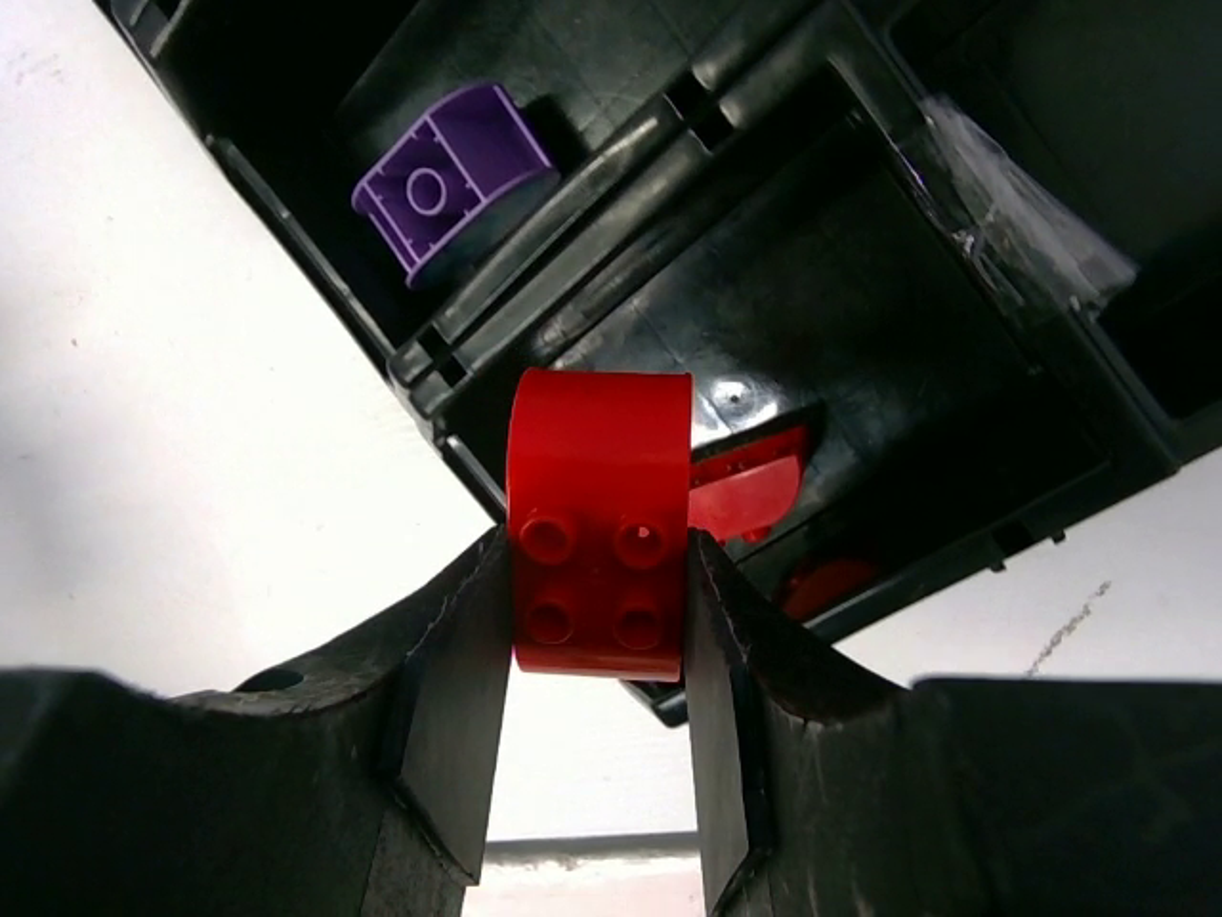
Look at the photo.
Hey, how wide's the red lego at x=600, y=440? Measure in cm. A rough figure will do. 3 cm.
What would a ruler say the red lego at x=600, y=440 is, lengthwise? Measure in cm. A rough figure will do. 6 cm.
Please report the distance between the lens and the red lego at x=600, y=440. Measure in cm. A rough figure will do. 13 cm.
